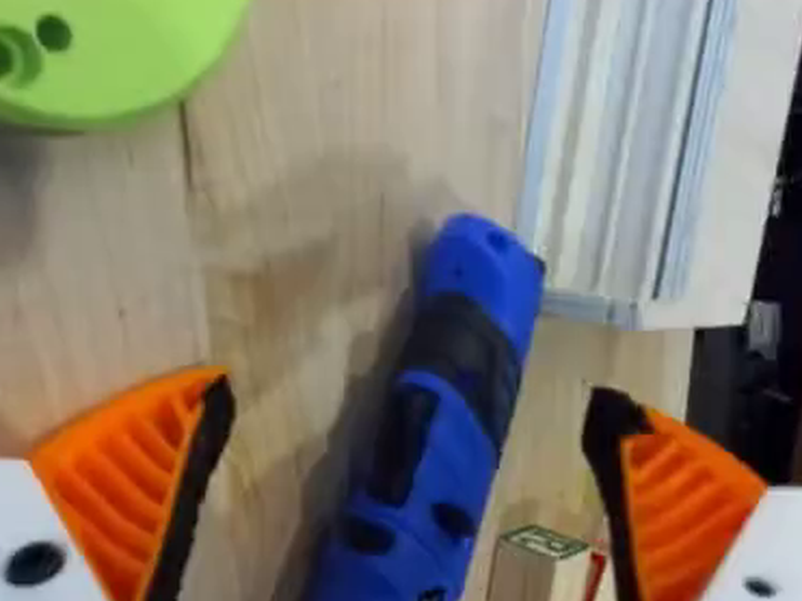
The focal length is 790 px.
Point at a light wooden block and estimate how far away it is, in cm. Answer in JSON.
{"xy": [539, 576], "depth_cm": 31.4}
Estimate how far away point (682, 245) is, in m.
0.28
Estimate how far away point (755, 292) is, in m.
1.27
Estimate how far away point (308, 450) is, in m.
0.24
